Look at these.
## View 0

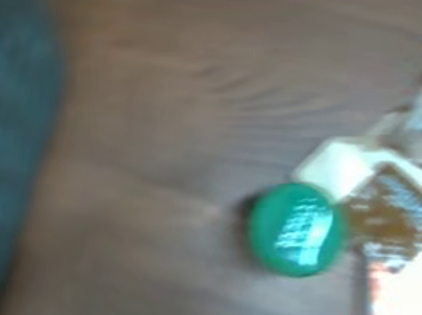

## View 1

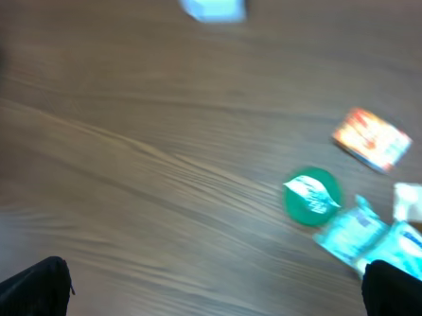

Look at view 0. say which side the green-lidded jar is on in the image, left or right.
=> Right.
